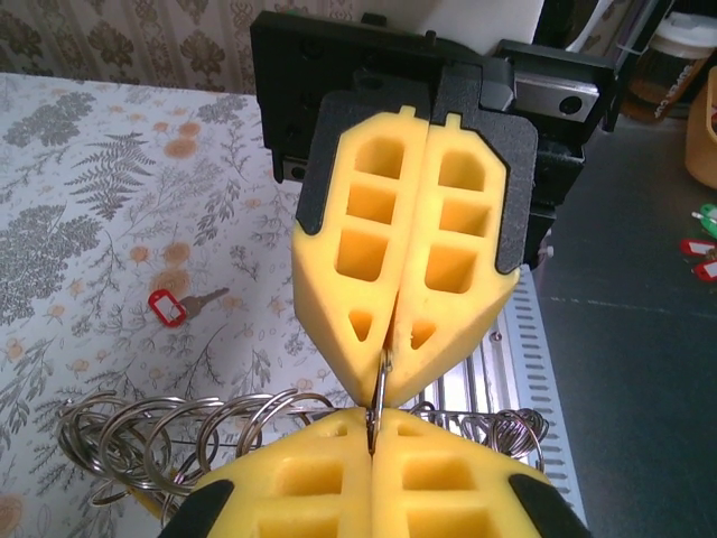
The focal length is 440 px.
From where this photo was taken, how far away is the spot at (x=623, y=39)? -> 24.0 inches
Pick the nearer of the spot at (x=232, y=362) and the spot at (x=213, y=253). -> The spot at (x=232, y=362)
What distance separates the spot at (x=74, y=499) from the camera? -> 12.9 inches
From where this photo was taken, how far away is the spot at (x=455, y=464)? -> 2.8 inches
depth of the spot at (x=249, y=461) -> 2.7 inches
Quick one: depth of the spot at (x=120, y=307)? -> 16.8 inches
